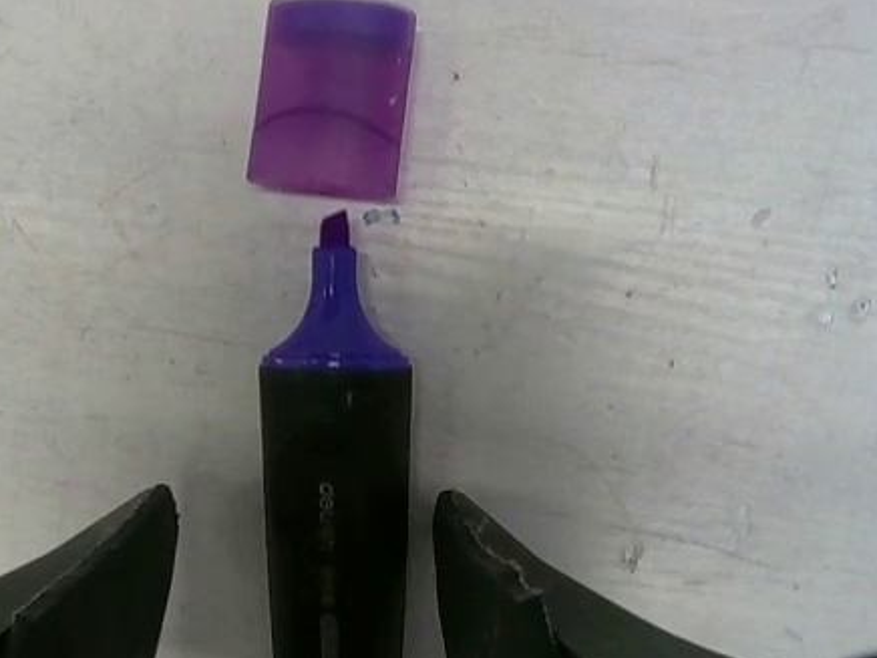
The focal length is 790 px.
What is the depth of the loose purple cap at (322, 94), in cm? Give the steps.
Real span ≈ 2.6 cm
Opposite edges: (257, 86), (407, 106)
Apparent span = √((407 − 257)² + (106 − 86)²) = 151 px
Distance = focal length × real span / apparent span = 790 × 2.6 / 151 = 13.6 cm
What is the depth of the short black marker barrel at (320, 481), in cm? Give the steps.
Real span ≈ 2.6 cm
Opposite edges: (264, 481), (409, 481)
Apparent span = 409 − 264 = 145 px
Distance = focal length × real span / apparent span = 790 × 2.6 / 145 = 14.2 cm
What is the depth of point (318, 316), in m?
0.14
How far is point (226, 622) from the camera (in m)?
0.16
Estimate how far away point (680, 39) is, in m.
0.13
